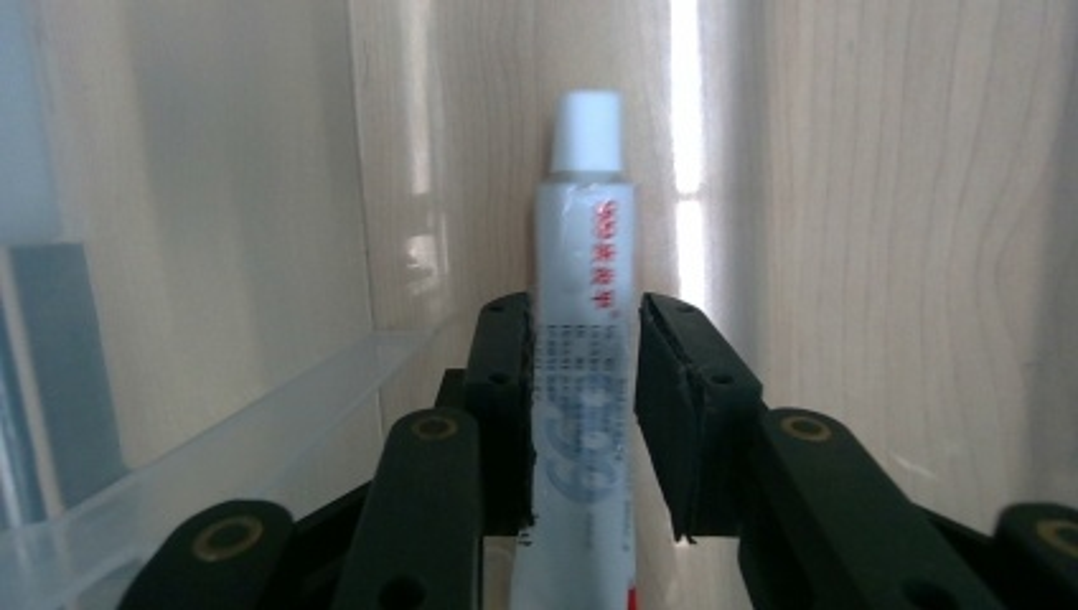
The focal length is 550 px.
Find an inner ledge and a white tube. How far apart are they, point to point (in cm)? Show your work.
Inner ledge: pixel (255, 407), depth ≈ 13.9 cm
White tube: pixel (586, 255), depth ≈ 9.0 cm
Difference in the image plane ≈ 8.6 cm
Depth difference = 13.9 - 9.0 = 4.9 cm
Straight-line distance = √(difference in the image plane² + depth difference²) = √(8.6² + 4.9²) = 9.9 cm
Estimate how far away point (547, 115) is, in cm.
12.8
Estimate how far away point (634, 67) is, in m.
0.126
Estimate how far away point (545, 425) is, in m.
0.094
